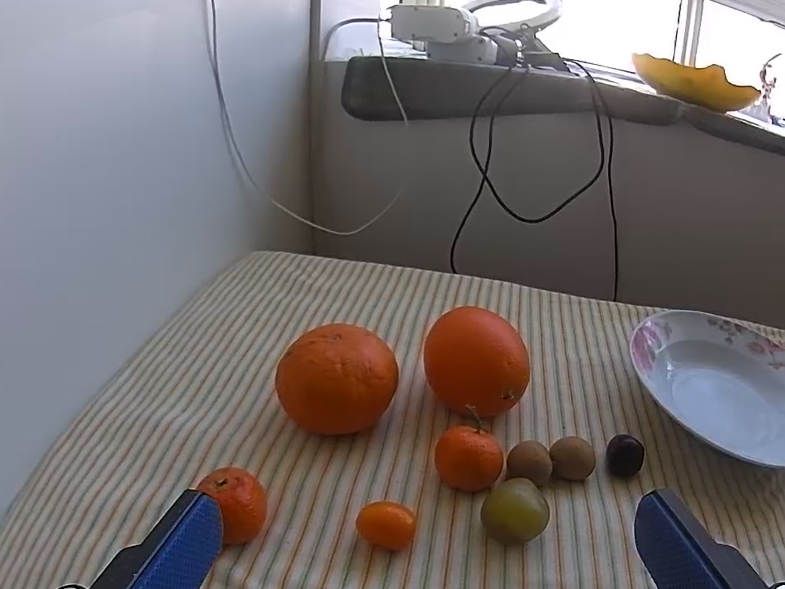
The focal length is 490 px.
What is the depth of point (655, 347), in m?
0.35
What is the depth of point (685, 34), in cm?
98.4
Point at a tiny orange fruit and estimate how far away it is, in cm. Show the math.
Pixel: (468, 455)
Endpoints: (434, 458), (503, 458)
Size in the image = 503 - 434 = 69 px
Physical size: about 3.6 cm
Depth = focal length * physical size / size in the image = 490 * 3.6 / 69 = 25.6 cm
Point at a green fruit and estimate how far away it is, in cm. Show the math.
Pixel: (517, 513)
Endpoints: (486, 531), (541, 494)
Size in the image = sqrt((541 - 486)^2 + (531 - 494)^2) = 66 px
Physical size: about 3.1 cm
Depth = focal length * physical size / size in the image = 490 * 3.1 / 66 = 23.0 cm
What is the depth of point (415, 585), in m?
0.21
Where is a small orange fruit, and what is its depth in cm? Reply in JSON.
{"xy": [237, 491], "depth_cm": 21.2}
